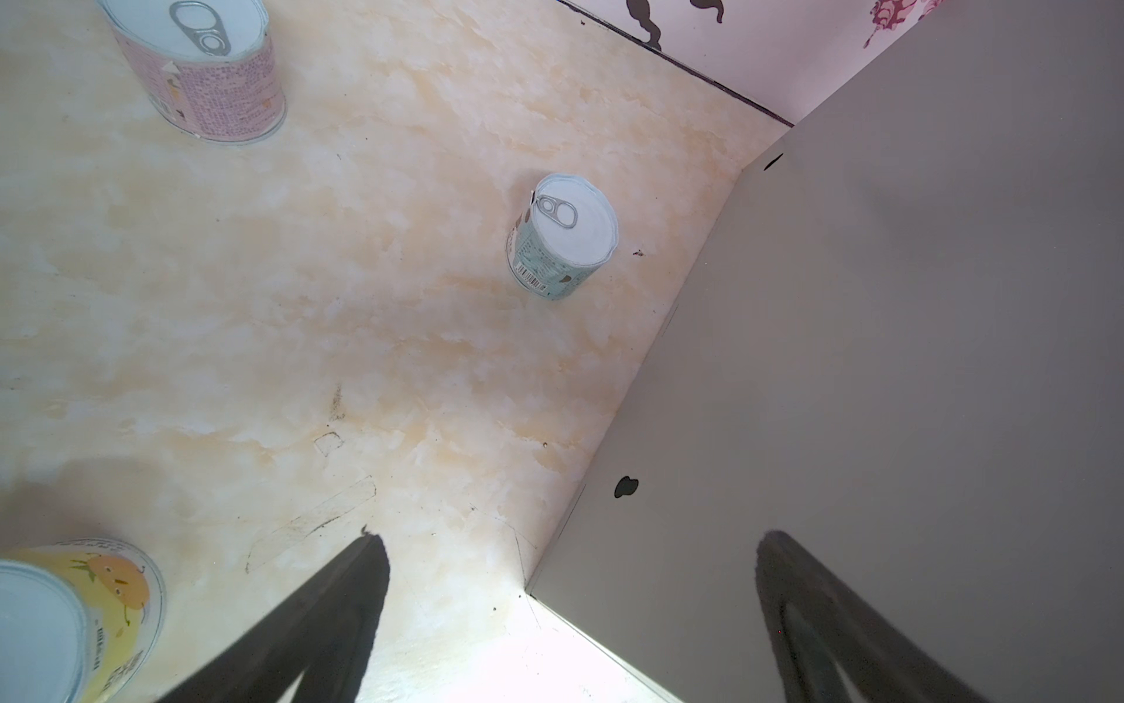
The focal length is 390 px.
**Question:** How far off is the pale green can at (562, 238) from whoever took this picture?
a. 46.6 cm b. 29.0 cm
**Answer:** b. 29.0 cm

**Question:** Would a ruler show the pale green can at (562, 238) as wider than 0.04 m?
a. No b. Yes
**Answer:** b. Yes

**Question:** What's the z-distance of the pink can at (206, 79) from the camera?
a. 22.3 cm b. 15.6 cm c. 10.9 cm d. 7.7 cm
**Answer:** a. 22.3 cm

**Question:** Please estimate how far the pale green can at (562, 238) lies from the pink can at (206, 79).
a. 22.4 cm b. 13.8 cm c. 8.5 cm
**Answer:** a. 22.4 cm

